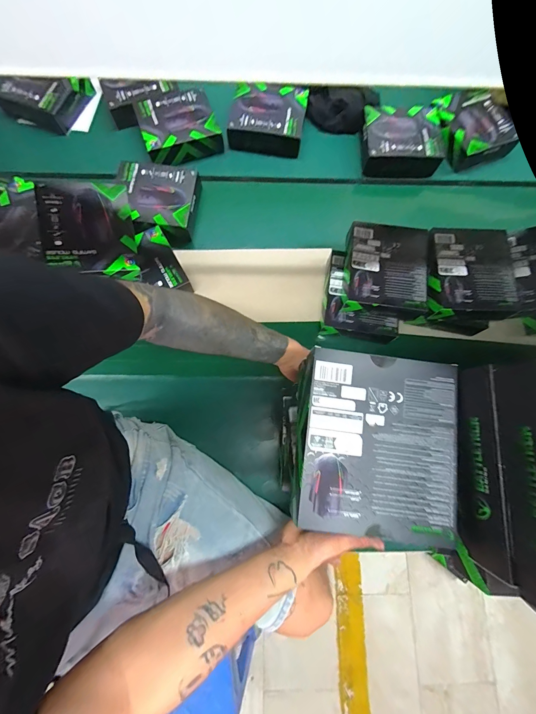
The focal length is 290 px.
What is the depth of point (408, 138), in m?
0.694
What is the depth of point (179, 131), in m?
0.680
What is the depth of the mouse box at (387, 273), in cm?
60.7
